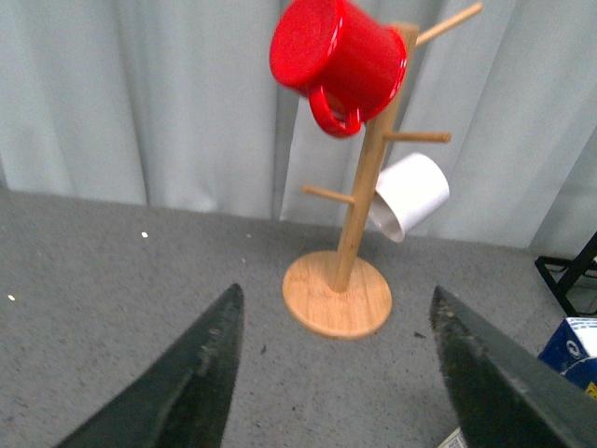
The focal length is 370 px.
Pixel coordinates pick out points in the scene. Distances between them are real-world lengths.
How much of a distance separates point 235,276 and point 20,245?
0.268 meters

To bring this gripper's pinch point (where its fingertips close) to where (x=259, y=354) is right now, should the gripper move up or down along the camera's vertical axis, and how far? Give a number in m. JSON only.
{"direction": "down", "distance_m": 0.106}

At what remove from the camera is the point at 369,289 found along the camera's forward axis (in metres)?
0.446

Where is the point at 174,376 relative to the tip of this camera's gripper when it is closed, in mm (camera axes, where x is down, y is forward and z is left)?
(8, -36, 32)

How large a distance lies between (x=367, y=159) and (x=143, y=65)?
30.5 centimetres

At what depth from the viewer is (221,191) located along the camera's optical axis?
1.747 feet

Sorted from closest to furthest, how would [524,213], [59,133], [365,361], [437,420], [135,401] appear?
[135,401]
[437,420]
[365,361]
[59,133]
[524,213]

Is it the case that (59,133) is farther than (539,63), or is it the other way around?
(59,133)

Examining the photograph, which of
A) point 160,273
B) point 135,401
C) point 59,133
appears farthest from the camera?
point 59,133

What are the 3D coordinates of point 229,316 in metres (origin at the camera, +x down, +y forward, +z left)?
(0.020, 0.084, 0.016)

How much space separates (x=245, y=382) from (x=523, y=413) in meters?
0.315

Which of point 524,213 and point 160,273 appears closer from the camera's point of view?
point 160,273

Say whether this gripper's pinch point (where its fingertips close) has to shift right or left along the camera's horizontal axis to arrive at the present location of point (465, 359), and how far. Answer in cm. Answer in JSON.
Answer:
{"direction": "right", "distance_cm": 2.6}

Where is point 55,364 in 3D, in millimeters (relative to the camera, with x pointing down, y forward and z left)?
(123, 337, 222)

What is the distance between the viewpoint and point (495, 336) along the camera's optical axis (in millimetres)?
78

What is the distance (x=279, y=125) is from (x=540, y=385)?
0.448 meters

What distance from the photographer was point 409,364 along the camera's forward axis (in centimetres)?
38.3

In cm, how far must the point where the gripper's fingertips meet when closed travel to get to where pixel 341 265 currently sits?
31.0

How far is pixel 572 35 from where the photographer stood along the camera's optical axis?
0.393 metres

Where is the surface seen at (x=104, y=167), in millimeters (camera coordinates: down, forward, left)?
(-86, 513, 267)

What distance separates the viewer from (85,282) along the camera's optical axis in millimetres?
418

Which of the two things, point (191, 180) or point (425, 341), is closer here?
point (425, 341)

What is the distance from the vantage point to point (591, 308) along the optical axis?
0.479 m

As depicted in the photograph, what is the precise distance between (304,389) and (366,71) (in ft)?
0.907

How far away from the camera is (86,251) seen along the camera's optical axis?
0.457 m

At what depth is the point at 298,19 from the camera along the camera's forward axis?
240 mm

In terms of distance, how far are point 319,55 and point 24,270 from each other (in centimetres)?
41.0
